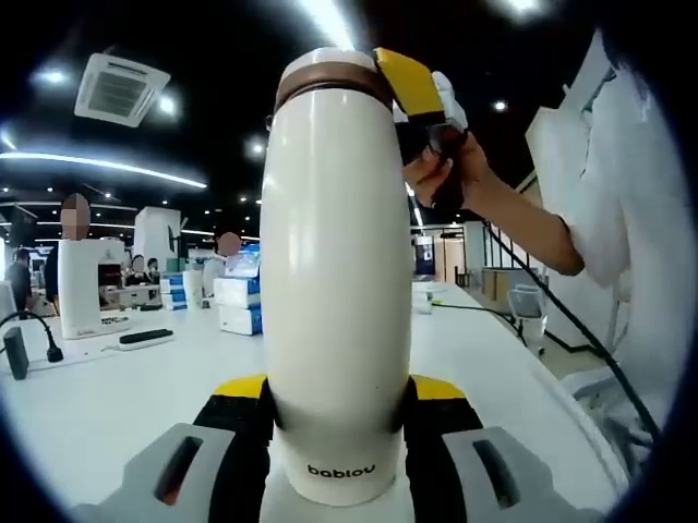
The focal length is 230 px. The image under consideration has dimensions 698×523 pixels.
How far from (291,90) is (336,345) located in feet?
0.337

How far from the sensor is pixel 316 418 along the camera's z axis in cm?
7.0

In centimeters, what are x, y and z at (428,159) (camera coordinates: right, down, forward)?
(5.9, -8.2, 15.4)

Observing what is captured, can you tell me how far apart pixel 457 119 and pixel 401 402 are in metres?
0.172

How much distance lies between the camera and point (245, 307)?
0.435 meters

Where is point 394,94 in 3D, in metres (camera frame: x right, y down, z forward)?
(0.023, -0.090, 0.093)

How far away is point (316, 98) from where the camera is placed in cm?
7.2

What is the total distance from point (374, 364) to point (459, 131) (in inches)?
6.49

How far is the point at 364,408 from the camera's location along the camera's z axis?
7.2cm

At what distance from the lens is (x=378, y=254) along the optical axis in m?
0.074

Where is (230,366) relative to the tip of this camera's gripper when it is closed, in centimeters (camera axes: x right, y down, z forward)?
(-15.3, 7.9, 13.1)

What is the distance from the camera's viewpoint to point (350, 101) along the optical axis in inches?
2.87

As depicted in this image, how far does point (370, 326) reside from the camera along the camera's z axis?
7.3 cm

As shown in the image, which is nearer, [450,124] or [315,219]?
[315,219]

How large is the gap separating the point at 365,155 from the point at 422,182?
12.0cm

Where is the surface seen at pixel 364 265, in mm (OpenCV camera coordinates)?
(5, -1, 72)

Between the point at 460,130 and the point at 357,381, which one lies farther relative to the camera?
the point at 460,130

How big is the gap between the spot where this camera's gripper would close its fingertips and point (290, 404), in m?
0.054

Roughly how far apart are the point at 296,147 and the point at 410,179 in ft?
0.420

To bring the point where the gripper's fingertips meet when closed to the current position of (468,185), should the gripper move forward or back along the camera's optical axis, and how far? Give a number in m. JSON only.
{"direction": "forward", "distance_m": 0.072}

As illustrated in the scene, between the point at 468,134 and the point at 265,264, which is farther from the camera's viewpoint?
the point at 468,134

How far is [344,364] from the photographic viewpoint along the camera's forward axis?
2.78 inches

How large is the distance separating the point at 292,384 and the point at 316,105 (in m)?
0.104

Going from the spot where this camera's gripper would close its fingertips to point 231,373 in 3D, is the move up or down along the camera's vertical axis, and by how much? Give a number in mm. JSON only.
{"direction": "down", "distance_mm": 79}

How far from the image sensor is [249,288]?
0.443 metres
